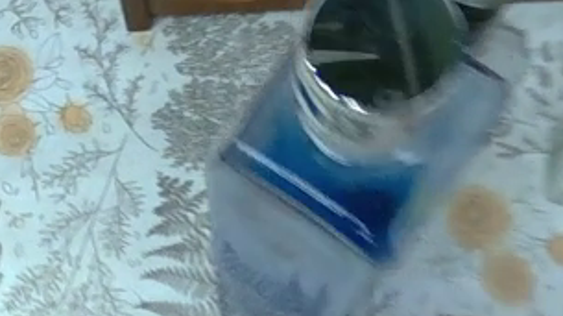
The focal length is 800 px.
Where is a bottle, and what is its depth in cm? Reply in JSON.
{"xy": [373, 113], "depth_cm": 16.1}
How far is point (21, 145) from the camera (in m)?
0.492
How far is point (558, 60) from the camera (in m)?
0.494
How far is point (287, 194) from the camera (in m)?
0.197
